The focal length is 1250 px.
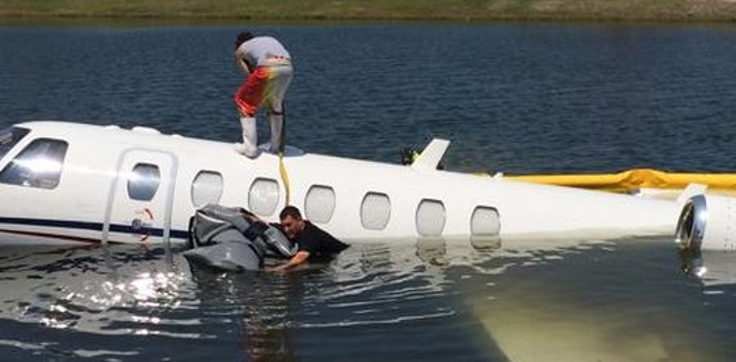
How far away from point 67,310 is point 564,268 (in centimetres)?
780

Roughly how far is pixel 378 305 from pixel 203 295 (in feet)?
8.81

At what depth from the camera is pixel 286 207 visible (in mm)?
20452

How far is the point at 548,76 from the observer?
48.6 m

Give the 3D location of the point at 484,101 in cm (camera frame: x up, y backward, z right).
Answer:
(274, -4288, 401)

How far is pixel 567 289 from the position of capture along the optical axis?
19300mm

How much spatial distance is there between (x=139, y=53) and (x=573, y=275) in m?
43.1

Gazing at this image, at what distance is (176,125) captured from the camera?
1480 inches

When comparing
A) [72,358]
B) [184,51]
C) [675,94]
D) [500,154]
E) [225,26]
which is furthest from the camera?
[225,26]

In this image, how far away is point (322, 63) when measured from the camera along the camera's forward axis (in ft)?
181

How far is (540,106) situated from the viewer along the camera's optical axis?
41.1 metres

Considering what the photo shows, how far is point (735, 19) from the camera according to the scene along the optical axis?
7430 centimetres

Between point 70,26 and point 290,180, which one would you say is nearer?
point 290,180

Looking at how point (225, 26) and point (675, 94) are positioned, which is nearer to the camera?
point (675, 94)

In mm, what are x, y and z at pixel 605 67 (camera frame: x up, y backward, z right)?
(4760, -52001, 9945)

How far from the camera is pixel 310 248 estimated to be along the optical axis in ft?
66.4

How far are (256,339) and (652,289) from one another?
6335 millimetres

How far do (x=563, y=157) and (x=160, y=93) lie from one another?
1780 cm

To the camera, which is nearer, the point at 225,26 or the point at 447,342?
the point at 447,342

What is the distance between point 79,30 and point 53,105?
35214 mm

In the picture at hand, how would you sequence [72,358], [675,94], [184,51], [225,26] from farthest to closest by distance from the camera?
1. [225,26]
2. [184,51]
3. [675,94]
4. [72,358]

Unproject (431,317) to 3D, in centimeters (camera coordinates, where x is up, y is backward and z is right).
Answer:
(-199, -1813, 92)

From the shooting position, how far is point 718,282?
19.7 meters
